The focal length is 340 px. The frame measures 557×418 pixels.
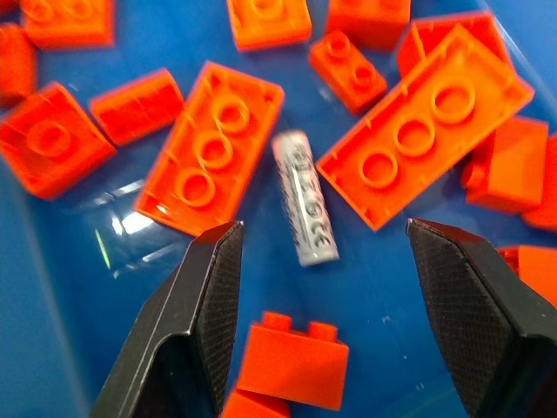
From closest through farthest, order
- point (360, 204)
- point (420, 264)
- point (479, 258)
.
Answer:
point (479, 258)
point (420, 264)
point (360, 204)

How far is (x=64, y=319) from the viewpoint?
0.114 meters

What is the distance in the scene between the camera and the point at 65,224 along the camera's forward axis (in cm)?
12.5

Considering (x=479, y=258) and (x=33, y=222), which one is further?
(x=33, y=222)

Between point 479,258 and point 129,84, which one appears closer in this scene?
point 479,258

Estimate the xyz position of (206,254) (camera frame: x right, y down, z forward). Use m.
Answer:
(-0.015, 0.010, 0.075)

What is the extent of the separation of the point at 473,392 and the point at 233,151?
9.7 centimetres

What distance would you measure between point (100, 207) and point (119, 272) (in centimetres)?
2.6

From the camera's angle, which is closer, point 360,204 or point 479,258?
point 479,258

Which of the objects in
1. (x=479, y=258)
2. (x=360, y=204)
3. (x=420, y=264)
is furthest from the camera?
(x=360, y=204)

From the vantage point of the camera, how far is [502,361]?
60mm

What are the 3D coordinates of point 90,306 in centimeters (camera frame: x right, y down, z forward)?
(-6.3, 3.4, 11.8)

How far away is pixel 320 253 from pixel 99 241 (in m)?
0.080

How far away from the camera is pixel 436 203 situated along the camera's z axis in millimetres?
133

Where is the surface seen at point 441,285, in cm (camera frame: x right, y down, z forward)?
(4.0, 1.8, 8.2)

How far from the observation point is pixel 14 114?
0.392ft

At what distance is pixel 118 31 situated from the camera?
5.89 inches

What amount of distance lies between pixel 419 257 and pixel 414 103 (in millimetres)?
57

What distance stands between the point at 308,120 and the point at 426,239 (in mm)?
72

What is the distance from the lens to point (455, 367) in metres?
0.075

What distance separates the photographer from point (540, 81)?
5.75 inches

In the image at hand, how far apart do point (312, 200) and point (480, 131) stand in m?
0.060

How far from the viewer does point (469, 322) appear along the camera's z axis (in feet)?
0.226
